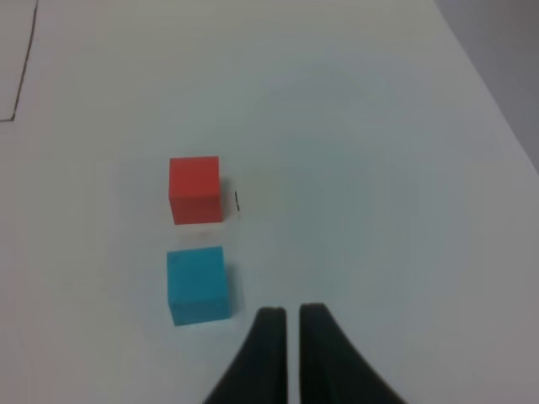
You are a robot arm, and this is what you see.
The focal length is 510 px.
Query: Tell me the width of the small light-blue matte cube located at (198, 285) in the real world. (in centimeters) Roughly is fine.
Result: Maybe 4 centimeters.
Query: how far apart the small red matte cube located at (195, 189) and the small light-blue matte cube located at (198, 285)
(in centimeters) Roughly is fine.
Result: Straight line: 8 centimeters.
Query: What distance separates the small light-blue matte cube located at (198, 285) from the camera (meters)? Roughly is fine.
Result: It's 0.35 meters away.
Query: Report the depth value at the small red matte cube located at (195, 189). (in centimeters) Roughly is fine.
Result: Its depth is about 39 centimeters.
